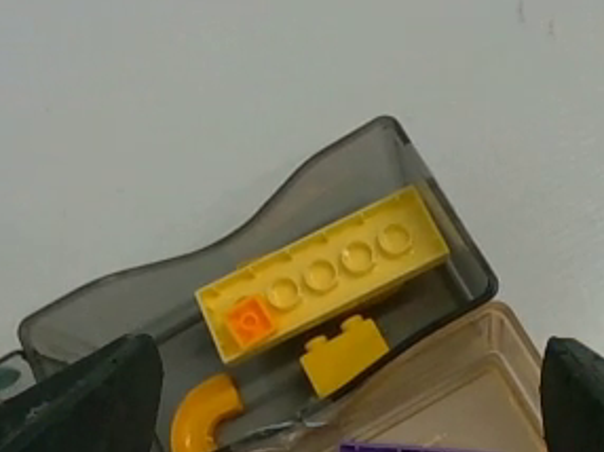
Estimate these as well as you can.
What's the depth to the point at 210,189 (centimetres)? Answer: 38.5 cm.
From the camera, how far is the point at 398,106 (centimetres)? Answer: I'd estimate 37.6 cm.
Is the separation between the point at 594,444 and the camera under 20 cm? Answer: Yes.
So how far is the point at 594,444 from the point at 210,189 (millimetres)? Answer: Close to 293 mm.
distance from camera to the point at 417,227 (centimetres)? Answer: The depth is 31.8 cm.
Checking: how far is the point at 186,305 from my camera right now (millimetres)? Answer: Looks like 353 mm.
